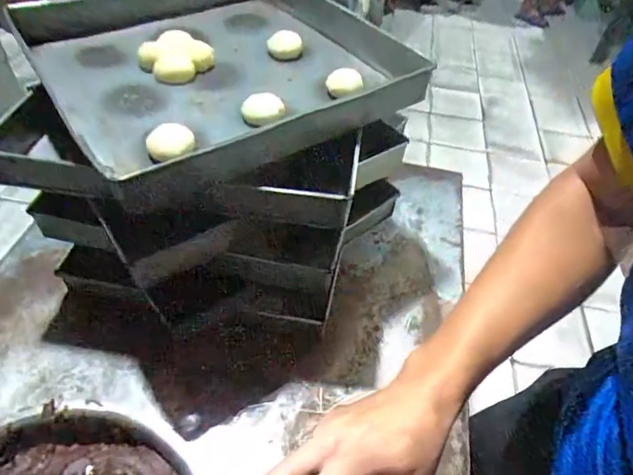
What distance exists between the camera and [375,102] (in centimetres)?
60.1

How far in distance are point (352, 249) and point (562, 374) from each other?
39.9 cm

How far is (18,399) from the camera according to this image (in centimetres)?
66.7

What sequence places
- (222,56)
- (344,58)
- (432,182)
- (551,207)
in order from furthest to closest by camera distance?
1. (432,182)
2. (222,56)
3. (344,58)
4. (551,207)

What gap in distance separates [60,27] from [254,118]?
1.611 ft

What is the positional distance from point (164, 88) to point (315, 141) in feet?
0.803

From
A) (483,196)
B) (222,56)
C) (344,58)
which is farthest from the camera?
(483,196)

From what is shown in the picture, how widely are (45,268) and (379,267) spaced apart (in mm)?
609

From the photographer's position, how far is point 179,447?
2.057 feet

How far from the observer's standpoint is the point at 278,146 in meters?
0.575

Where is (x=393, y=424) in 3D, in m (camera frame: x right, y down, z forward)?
(0.054, 0.131, 0.319)

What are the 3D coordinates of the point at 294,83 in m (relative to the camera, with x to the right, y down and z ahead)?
(-0.034, -0.243, 0.714)

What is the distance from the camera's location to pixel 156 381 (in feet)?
2.275

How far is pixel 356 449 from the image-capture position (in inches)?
11.55

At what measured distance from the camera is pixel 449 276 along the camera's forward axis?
84.5 centimetres

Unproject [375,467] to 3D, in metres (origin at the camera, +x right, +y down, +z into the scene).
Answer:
(0.037, 0.147, 0.289)

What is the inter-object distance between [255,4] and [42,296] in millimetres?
646

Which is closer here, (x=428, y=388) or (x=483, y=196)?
(x=428, y=388)

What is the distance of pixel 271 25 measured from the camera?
2.881 ft

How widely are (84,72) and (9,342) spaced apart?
0.444 m

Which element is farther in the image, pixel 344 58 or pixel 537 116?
pixel 537 116

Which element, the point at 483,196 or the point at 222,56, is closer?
the point at 222,56

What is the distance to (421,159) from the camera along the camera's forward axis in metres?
2.878
